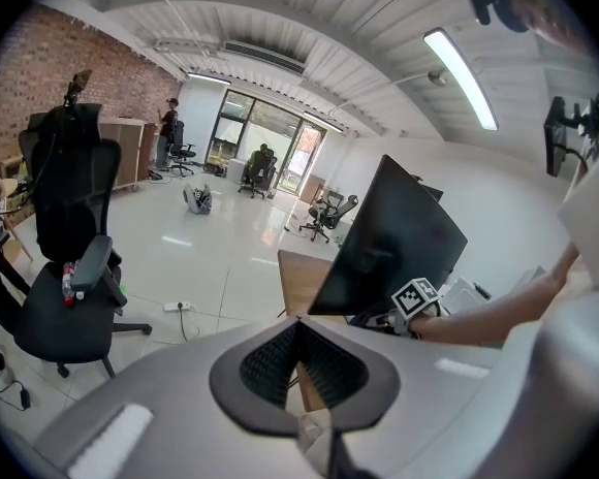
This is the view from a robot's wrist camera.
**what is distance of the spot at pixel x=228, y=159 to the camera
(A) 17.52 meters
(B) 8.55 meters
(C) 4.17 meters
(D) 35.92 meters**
(C) 4.17 meters

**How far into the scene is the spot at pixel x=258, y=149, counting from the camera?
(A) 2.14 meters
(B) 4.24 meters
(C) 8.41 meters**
(B) 4.24 meters

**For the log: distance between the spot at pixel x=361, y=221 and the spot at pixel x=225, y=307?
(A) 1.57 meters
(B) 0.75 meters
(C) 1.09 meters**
(C) 1.09 meters

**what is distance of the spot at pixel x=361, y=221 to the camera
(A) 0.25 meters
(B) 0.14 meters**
(A) 0.25 meters

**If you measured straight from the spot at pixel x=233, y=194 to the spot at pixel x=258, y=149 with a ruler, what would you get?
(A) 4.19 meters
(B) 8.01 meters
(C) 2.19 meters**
(C) 2.19 meters

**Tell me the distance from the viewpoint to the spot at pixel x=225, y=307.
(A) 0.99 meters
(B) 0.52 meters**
(A) 0.99 meters

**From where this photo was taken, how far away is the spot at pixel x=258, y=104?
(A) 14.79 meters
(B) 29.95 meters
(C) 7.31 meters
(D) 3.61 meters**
(D) 3.61 meters

